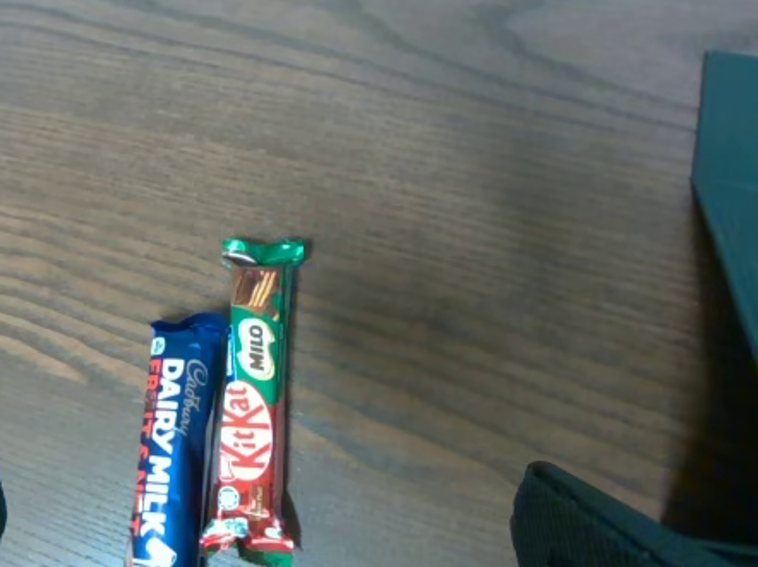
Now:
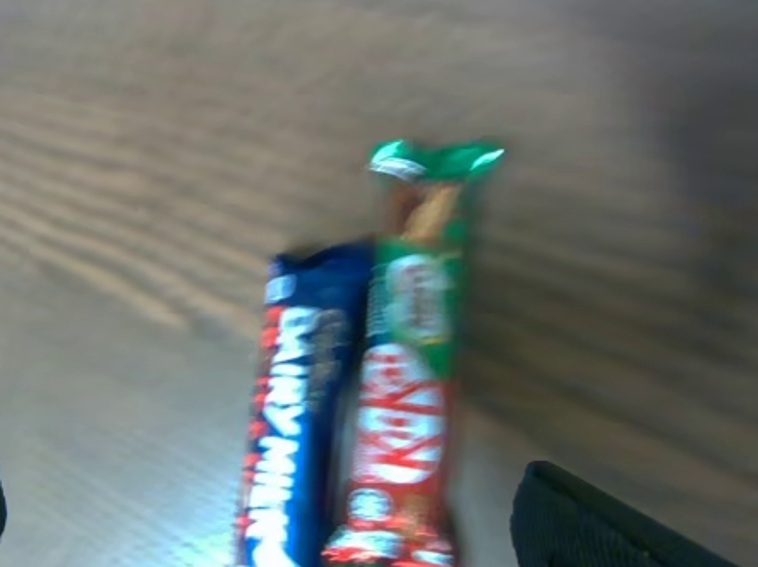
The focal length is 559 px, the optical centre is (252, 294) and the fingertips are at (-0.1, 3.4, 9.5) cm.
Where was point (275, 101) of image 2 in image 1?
[150, 205]
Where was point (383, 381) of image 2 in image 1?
[235, 407]
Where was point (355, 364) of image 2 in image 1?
[219, 396]
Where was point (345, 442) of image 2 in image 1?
[213, 455]
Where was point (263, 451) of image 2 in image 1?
[152, 466]
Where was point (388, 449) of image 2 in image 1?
[240, 456]
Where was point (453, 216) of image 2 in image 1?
[277, 291]
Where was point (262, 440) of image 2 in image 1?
[150, 459]
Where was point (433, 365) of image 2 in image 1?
[268, 394]
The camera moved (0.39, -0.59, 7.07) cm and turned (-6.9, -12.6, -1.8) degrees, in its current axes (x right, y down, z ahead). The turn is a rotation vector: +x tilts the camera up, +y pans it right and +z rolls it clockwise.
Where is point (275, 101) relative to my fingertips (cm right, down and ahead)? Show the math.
Same point in image 1: (150, 205)
Lens distortion: small
With the camera's turn undone = (150, 205) rotated by (6.9, 12.6, 1.8) degrees = (277, 135)
Parallax in y = 135 − 101 = 34 px
Pixels from centre = 135 − 294 = -159 px
Depth = (focal length × move down − pixels from centre × move ahead) / parallax = (559 × (-0.59) − (-159) × 7.07) / 34 = (-329.81 − (-1124.13)) / 34 = 794.32 / 34 = 23.4 cm
Right of the camera = (x − centre x) × depth / focal length = (275 − 252) × 23.4 / 559 = 1.0 cm
Down from the camera = (y − centre y) × depth / focal length = (101 − 294) × 23.4 / 559 = -8.1 cm
Offset = (right, down, depth) − fingertips = (1.0, -8.1, 23.4) − (-0.1, 3.4, 9.5) = (1.1, -11.5, 13.9) cm
Is that point where the fingertips would close? no
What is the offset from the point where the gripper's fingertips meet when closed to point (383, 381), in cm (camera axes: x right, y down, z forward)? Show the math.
Same point in image 1: (235, 407)
Lens distortion: small
With the camera's turn undone = (235, 407) rotated by (6.9, 12.6, 1.8) degrees = (356, 341)
Parallax in y = 341 − 381 = -40 px
Pixels from centre = 341 − 294 = 47 px
Depth = (focal length × move down − pixels from centre × move ahead) / parallax = (559 × (-0.59) − 47 × 7.07) / (-40) = (-329.81 − 332.29) / (-40) = -662.1 / (-40) = 16.6 cm
Right of the camera = (x − centre x) × depth / focal length = (383 − 252) × 16.6 / 559 = 3.9 cm
Down from the camera = (y − centre y) × depth / focal length = (381 − 294) × 16.6 / 559 = 2.6 cm
Offset = (right, down, depth) − fingertips = (3.9, 2.6, 16.6) − (-0.1, 3.4, 9.5) = (4.0, -0.8, 7.1) cm
Is that point where the fingertips would close? no
